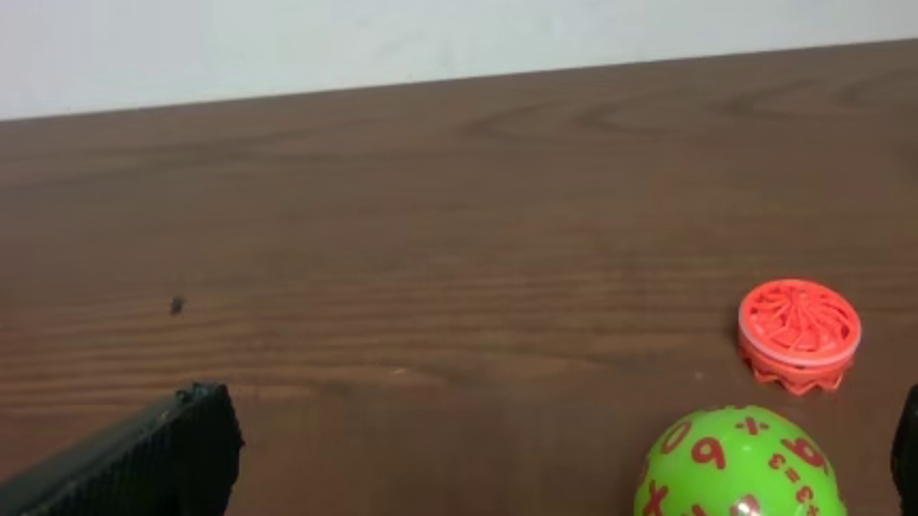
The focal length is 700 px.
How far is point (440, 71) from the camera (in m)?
0.60
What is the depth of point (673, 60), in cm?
60.9
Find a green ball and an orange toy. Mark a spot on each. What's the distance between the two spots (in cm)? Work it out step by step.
Green ball: at (735, 497), depth ≈ 19.7 cm
Orange toy: at (797, 320), depth ≈ 30.5 cm
Gap in the image plane ≈ 6.2 cm
Depth gap = 30.5 - 19.7 = 10.8 cm
Distance = sqrt(gap in the image plane^2 + depth gap^2) = sqrt(6.2^2 + 10.8^2) = 12.5 cm
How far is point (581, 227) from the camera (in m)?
0.41
